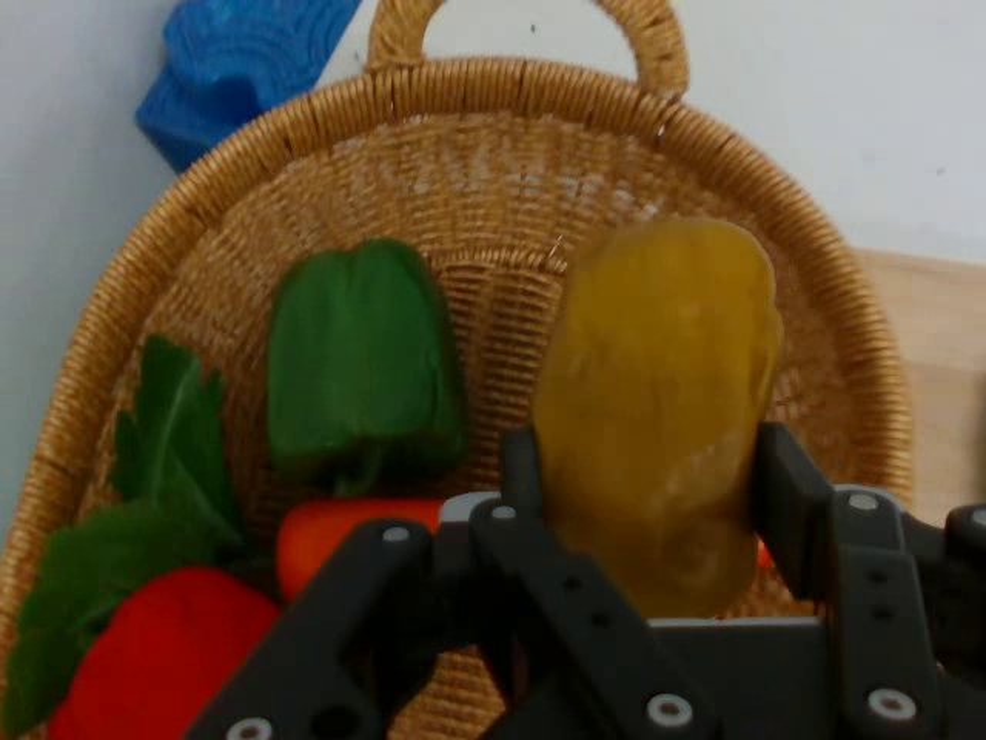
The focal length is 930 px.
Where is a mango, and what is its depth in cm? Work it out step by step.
Location: (663, 386)
Edge pixels: (534, 401), (756, 427)
Span in pixels = √((756 − 534)² + (427 − 401)²) = 224 px
True span ≈ 4.4 cm
Depth = focal length × true span / span in pixels = 930 × 4.4 / 224 = 18.3 cm
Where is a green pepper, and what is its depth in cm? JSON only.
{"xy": [362, 370], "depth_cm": 30.9}
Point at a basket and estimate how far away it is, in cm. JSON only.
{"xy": [832, 309], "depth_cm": 30.1}
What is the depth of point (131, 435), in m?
0.329
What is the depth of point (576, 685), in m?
0.101
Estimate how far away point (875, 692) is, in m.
0.094
